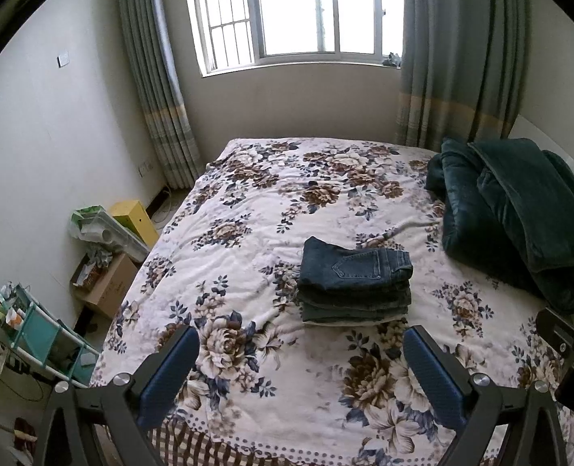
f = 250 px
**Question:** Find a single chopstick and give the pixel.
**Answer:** single chopstick not visible

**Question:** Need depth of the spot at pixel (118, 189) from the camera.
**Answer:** approx. 1.708 m

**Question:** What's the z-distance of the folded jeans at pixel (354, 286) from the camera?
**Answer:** approx. 0.609 m

